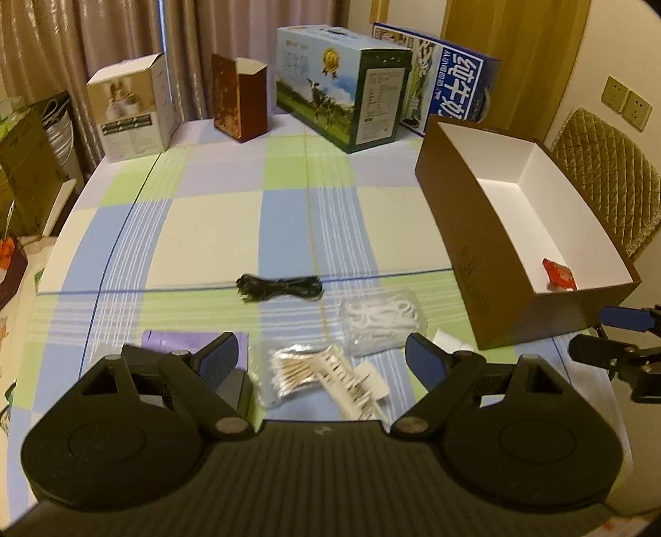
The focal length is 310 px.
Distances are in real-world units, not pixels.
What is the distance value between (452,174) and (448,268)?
0.13 metres

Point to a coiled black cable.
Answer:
(281, 286)

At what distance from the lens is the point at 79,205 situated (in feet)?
1.36

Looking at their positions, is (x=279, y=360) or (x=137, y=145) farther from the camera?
(x=137, y=145)

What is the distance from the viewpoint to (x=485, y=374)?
82 mm

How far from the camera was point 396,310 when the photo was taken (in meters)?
0.31

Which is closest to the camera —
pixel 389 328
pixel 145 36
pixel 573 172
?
pixel 389 328

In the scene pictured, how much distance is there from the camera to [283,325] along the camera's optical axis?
32.2cm

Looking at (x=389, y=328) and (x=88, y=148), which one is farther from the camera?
(x=88, y=148)

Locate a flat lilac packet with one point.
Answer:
[173, 340]

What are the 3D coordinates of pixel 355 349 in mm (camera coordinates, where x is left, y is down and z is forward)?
(-33, 87, 298)

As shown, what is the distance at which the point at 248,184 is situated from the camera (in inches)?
18.28

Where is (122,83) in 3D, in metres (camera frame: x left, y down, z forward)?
(0.346, -0.308, 0.380)

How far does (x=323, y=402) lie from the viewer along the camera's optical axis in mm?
269

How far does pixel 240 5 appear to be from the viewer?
929 mm

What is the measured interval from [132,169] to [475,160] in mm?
634

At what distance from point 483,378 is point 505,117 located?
89.7cm

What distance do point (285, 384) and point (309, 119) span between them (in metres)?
0.52

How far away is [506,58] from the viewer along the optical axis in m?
0.55
